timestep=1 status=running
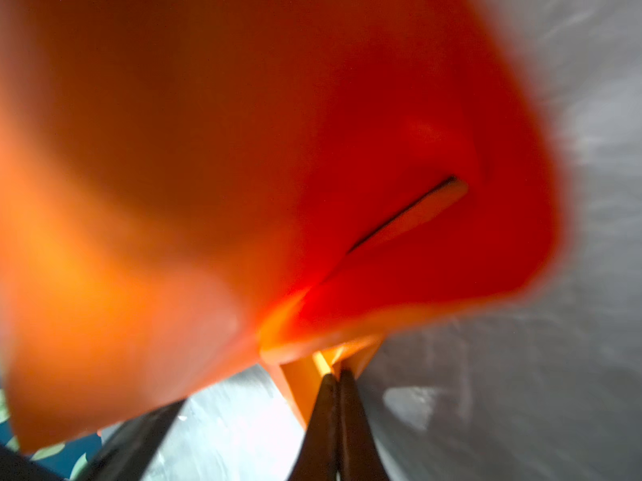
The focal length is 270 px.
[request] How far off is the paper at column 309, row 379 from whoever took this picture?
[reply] 9.9 cm
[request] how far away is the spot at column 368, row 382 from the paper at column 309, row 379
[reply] 2.2 cm
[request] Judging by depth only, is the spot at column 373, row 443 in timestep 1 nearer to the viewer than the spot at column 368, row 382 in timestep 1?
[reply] Yes
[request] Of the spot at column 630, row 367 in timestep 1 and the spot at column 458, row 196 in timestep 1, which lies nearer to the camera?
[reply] The spot at column 630, row 367 in timestep 1
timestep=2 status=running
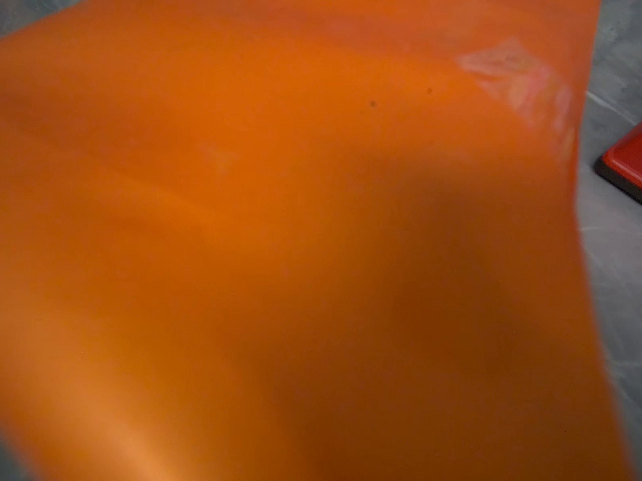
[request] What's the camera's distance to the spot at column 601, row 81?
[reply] 16.3 cm
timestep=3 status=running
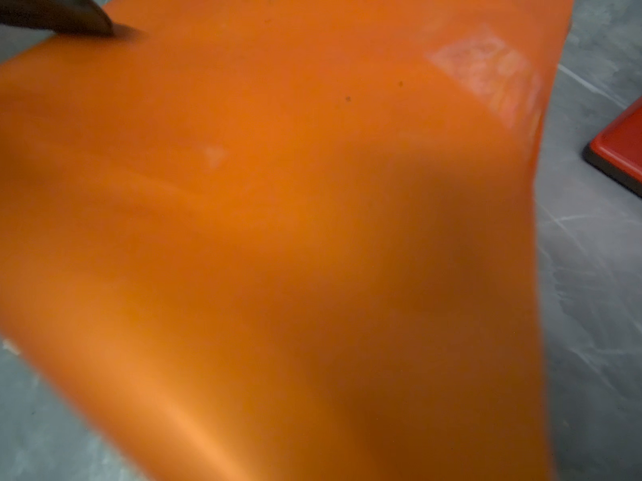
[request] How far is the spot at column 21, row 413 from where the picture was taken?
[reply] 10.8 cm
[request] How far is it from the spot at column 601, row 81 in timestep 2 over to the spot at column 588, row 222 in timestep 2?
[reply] 11.5 cm
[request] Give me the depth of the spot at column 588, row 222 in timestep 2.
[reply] 12.1 cm
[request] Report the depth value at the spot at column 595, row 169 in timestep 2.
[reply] 13.2 cm
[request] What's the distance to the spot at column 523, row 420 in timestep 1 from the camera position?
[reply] 6.0 cm
